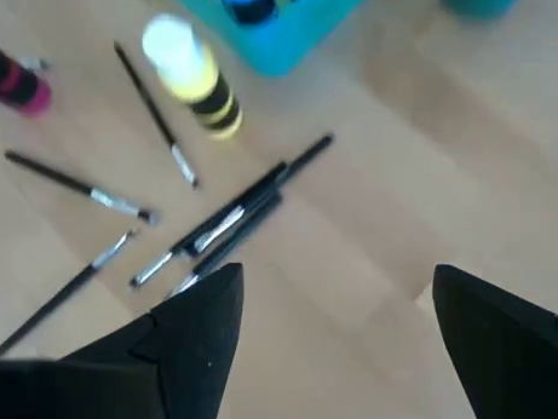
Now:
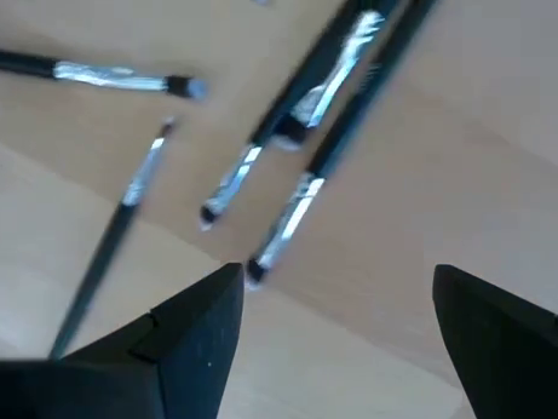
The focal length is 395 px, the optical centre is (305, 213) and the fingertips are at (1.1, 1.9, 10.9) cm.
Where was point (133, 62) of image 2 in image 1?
[128, 199]
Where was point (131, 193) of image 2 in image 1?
[99, 259]
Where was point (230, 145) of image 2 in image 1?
[160, 249]
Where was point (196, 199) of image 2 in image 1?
[131, 273]
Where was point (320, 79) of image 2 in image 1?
[210, 229]
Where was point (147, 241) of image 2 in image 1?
[93, 290]
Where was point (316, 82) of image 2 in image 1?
[208, 230]
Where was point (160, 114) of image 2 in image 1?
[130, 226]
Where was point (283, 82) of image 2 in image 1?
[196, 226]
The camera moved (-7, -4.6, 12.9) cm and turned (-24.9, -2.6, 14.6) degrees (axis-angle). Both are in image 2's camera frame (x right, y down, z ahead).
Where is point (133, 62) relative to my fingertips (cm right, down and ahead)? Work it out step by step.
Match in image 1: (128, 199)
Lens distortion: small, but there's too little parallax to triangulate reliably
Depth ≈ 14.4 cm
Right of the camera = (x − centre x) × depth ÷ focal length = (133 − 305) × 14.4 ÷ 395 = -6.3 cm
Down from the camera = (y − centre y) × depth ÷ focal length = (62 − 213) × 14.4 ÷ 395 = -5.5 cm
Offset = (right, down, depth) − fingertips = (-6.3, -5.5, 14.4) − (1.1, 1.9, 10.9) = (-7.4, -7.4, 3.5) cm
Between the fingers? no
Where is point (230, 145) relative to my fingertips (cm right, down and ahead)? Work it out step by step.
Match in image 1: (160, 249)
Lens distortion: small
With the camera's turn undone = (160, 249) rotated by (24.9, 2.6, -14.6) degrees = (167, 110)
Disparity in x = 167 − 230 = -63 px
Pixels from centre = 167 − 305 = -138 px
Depth = (focal length × move right − pixels from centre × move ahead) ÷ disparity = (395 × (-7) − (-138) × 12.9) ÷ (-63) = (-2765 − (-1780.2)) ÷ (-63) = -984.8 ÷ (-63) = 15.6 cm
Right of the camera = (x − centre x) × depth ÷ focal length = (230 − 305) × 15.6 ÷ 395 = -3.0 cm
Down from the camera = (y − centre y) × depth ÷ focal length = (145 − 213) × 15.6 ÷ 395 = -2.7 cm
Offset = (right, down, depth) − fingertips = (-3.0, -2.7, 15.6) − (1.1, 1.9, 10.9) = (-4.1, -4.6, 4.7) cm
Between the fingers? no
